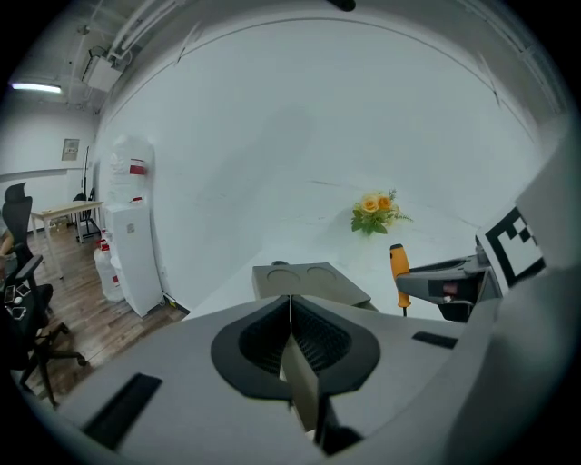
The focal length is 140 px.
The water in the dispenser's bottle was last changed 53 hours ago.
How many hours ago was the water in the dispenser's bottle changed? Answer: 53 hours ago.
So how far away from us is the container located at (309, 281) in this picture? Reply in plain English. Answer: The range from the camera to the container located at (309, 281) is 309 mm.
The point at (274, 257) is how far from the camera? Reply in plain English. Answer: Seen from the camera, the point at (274, 257) lies at a depth of 507 mm.
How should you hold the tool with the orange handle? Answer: Firmly by its handle.
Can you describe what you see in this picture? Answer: My gripper is over a white surface with a grey box-like object, a bunch of yellow flowers and an orange-handled tool held by another gripper, while a water dispenser, a desk and an office chair stand on a wooden floor to the left.
